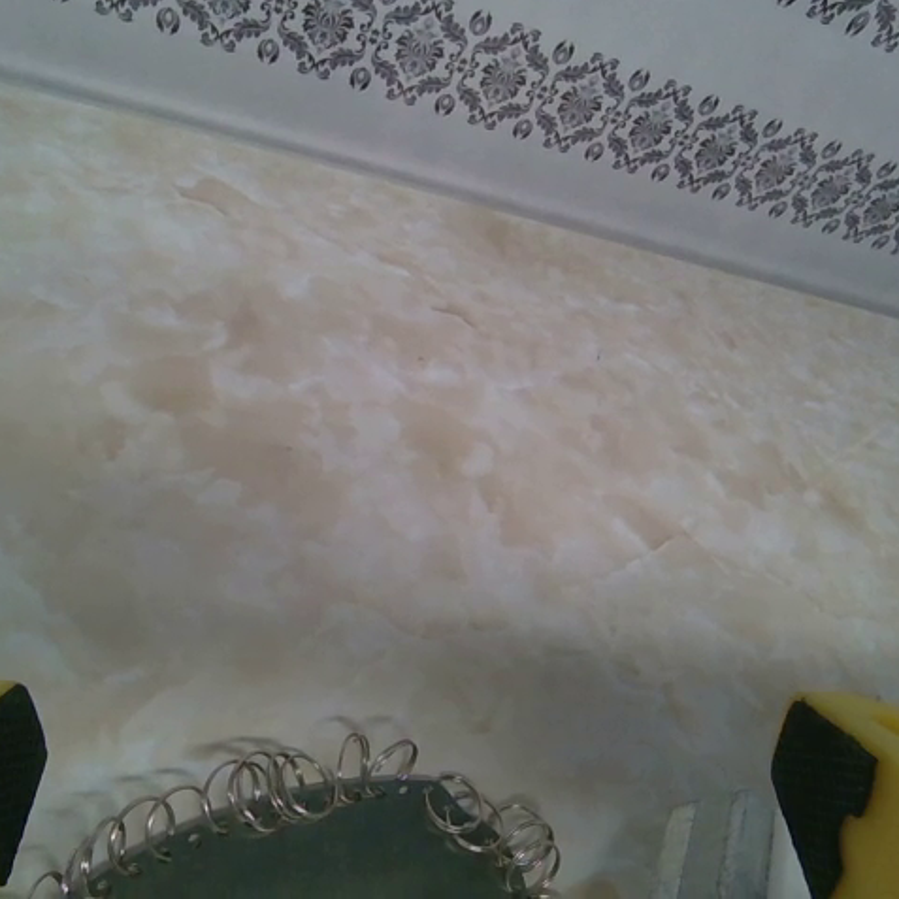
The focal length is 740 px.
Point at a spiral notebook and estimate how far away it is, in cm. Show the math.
Position in the image: (276, 824)
Opposite edges: (112, 816), (539, 816)
Size in the image = 539 - 112 = 427 px
Physical size ≈ 15.8 cm
Depth = focal length · physical size / size in the image = 740 · 15.8 / 427 = 27.4 cm
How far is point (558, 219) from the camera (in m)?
0.568
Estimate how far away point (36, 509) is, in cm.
28.7
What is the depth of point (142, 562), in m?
0.290
